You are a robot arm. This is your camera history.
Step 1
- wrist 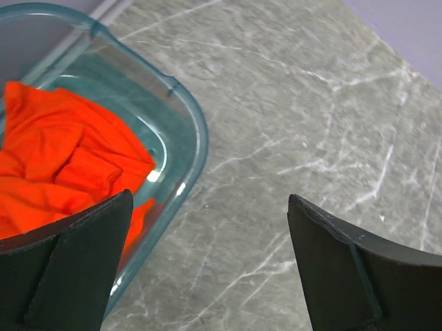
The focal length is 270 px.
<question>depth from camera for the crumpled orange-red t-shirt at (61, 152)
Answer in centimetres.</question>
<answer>29.6 cm</answer>
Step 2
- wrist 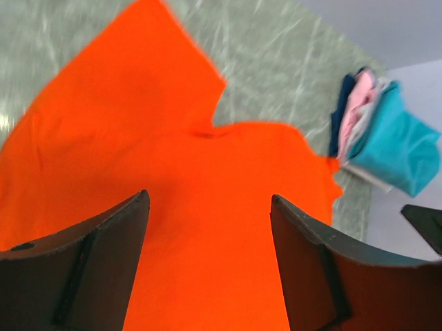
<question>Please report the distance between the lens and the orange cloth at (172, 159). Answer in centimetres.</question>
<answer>35.0 cm</answer>
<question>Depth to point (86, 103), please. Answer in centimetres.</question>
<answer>28.4 cm</answer>
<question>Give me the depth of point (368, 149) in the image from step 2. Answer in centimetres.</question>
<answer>51.4 cm</answer>
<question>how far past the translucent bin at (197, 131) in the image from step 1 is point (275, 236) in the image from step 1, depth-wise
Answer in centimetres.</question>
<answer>9.4 cm</answer>
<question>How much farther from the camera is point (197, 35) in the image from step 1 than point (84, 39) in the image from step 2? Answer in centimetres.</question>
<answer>11.2 cm</answer>
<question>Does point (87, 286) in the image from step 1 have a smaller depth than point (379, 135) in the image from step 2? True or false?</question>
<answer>true</answer>
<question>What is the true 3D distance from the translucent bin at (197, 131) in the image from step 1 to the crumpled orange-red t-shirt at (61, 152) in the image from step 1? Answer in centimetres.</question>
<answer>15.2 cm</answer>
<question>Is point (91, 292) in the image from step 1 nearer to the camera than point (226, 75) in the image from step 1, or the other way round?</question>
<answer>point (91, 292) in the image from step 1</answer>
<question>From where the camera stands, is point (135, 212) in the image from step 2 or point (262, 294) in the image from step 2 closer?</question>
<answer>point (135, 212) in the image from step 2</answer>
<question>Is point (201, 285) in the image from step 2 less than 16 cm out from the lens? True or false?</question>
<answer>false</answer>
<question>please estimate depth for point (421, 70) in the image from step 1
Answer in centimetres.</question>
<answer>50.2 cm</answer>
